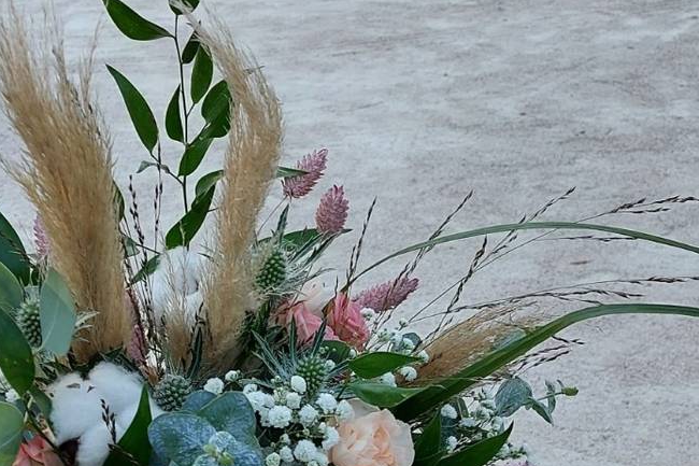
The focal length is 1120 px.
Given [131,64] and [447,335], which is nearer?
[447,335]

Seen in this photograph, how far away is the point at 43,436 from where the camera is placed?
0.59 meters

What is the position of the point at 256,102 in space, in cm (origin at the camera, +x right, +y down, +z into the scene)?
(-5, -7, 57)

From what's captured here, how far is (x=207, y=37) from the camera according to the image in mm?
570

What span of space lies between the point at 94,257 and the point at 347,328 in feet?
0.75

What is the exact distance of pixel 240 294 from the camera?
2.03 ft

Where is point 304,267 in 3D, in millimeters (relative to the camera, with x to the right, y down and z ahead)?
(-29, 22, 722)

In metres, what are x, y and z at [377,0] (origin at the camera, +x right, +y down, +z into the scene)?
(0.10, -0.83, 4.07)

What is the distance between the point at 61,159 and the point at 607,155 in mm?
2389

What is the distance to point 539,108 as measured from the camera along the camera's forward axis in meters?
3.09

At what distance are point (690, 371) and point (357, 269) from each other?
656 millimetres

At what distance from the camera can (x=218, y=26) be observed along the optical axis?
593mm

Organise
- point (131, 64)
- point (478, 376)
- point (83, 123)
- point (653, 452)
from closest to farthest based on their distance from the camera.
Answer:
point (83, 123) → point (478, 376) → point (653, 452) → point (131, 64)

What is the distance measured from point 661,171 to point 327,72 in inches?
43.0

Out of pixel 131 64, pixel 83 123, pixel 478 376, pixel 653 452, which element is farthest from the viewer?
pixel 131 64

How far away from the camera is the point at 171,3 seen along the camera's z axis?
0.65 meters

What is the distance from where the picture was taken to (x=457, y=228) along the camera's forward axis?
96.0 inches

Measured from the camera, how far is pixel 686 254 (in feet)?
7.69

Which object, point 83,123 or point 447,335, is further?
point 447,335

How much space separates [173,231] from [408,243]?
5.37 ft

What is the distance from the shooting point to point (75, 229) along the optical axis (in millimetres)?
554

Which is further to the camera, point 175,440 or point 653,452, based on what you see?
point 653,452

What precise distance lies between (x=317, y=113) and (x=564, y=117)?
66 cm
